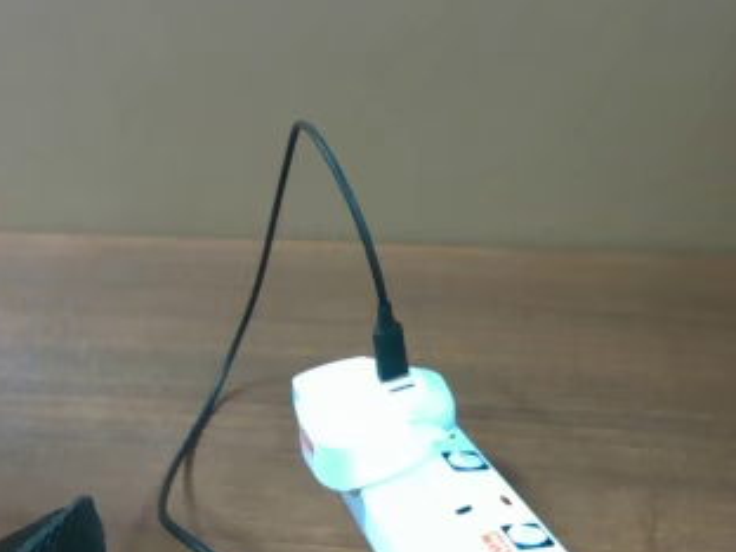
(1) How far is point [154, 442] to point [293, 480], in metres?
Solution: 0.086 metres
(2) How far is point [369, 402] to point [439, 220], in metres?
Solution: 0.322 metres
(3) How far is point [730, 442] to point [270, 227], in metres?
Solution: 0.410 metres
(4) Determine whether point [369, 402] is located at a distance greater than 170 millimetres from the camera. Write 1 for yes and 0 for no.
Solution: 1
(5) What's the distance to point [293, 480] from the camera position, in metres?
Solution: 0.390 metres
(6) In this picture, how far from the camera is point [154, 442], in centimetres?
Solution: 42.8 centimetres
